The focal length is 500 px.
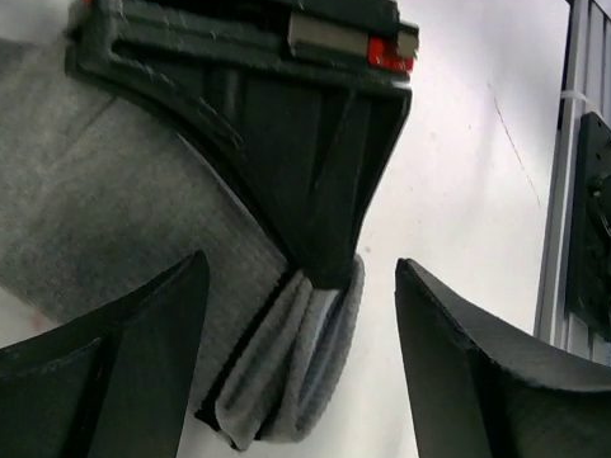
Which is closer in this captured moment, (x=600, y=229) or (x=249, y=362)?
(x=249, y=362)

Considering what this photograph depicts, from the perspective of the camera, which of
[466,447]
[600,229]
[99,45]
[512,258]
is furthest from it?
[600,229]

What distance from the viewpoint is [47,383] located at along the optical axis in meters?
0.066

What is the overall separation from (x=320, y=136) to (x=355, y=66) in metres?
0.025

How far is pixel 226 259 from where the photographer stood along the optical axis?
20.9 centimetres

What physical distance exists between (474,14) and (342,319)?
306 millimetres

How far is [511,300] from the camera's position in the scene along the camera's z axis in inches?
12.28

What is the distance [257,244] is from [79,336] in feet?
0.429

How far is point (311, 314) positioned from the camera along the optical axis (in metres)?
0.189

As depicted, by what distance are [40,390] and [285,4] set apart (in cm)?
10.8

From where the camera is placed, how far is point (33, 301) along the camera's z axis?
0.551 ft

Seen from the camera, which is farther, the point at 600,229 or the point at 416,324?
the point at 600,229

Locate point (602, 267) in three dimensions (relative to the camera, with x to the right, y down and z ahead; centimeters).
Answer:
(22.0, 2.8, 36.1)

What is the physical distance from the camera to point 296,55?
0.140m

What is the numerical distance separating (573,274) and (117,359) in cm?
33.9

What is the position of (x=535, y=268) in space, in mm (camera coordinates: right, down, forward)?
(158, 27, 337)

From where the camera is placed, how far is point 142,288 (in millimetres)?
116

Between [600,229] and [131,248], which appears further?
[600,229]

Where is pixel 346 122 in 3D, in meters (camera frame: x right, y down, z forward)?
(0.014, -0.035, 0.163)

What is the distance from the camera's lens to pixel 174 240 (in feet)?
0.654

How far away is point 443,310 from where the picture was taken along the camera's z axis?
0.101 metres

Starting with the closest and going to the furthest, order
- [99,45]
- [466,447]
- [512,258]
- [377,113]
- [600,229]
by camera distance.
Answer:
[466,447] < [99,45] < [377,113] < [512,258] < [600,229]

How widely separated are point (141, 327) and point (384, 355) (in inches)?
6.60
